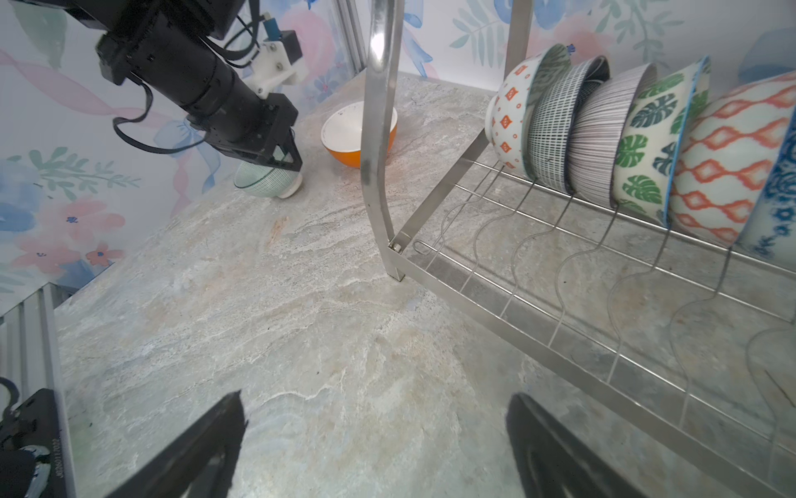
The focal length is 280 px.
sideways offset the orange-and-white bowl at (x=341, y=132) vs gripper
A. right by 0.051 m
B. left by 0.051 m

B

How far apart sideways are the gripper tips and the rack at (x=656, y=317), and in what direction?
A. right by 0.247 m
B. left by 0.247 m

A

How far must you still advance to be level with the rack?
A. 0.498 m
B. 0.252 m
C. 0.127 m
D. 0.984 m

C

Determine the axial distance between the fingertips and the orange-and-white bowl.
A. 0.418 m
B. 0.229 m

A

